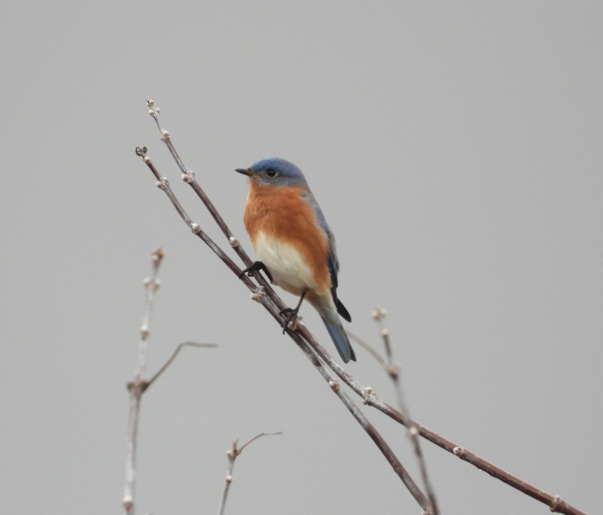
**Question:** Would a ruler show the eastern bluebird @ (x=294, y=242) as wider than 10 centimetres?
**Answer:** No

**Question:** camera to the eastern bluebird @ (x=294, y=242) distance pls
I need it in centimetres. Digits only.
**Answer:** 74.1

